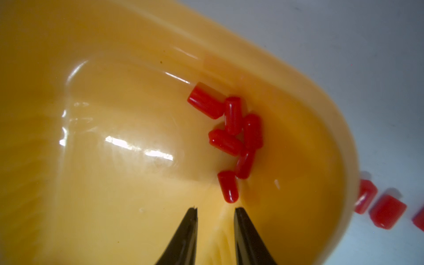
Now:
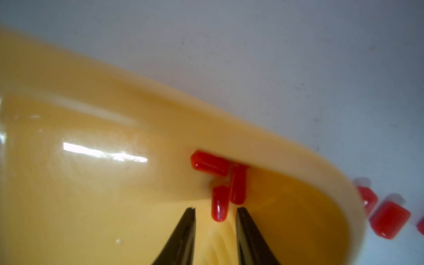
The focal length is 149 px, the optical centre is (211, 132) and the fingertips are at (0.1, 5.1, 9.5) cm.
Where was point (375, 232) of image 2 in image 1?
[374, 222]
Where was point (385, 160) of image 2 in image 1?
[385, 156]
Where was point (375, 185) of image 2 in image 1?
[375, 179]
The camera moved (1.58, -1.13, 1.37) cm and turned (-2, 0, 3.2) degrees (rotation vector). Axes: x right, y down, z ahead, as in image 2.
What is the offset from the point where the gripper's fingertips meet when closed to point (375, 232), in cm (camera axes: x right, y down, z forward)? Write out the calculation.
Same point in image 1: (374, 222)
Lens distortion: small
Without the rotation = (374, 222) rotated by (2, 0, -3.2) degrees = (375, 206)
Shift in y = 206 - 232 = -26 px
Pixels from centre = 206 - 132 = 74 px
Depth = (focal length * move down - pixels from centre * move ahead) / shift = (149 * (-1.13) - 74 * 1.37) / (-26) = (-168.37 - 101.38) / (-26) = -269.75 / (-26) = 10.4 cm
Right of the camera: about 11.6 cm
Down from the camera: about 6.6 cm
Offset = (right, down, depth) - fingertips = (11.6, 6.6, 10.4) - (0.1, 5.1, 9.5) = (11.5, 1.5, 0.9) cm
Would closing now pinch that exact spot? no
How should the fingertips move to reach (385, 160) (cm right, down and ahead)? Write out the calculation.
Same point in image 1: (385, 156)
Lens distortion: small
Without the rotation = (385, 156) rotated by (2, 0, -3.2) degrees = (385, 141)
Shift in y = 141 - 160 = -19 px
Pixels from centre = 141 - 132 = 9 px
Depth = (focal length * move down - pixels from centre * move ahead) / shift = (149 * (-1.13) - 9 * 1.37) / (-19) = (-168.37 - 12.33) / (-19) = -180.7 / (-19) = 9.5 cm
Right of the camera: about 11.2 cm
Down from the camera: about 1.7 cm
Offset = (right, down, depth) - fingertips = (11.2, 1.7, 9.5) - (0.1, 5.1, 9.5) = (11.1, -3.4, 0.0) cm
Would closing now pinch that exact spot? no
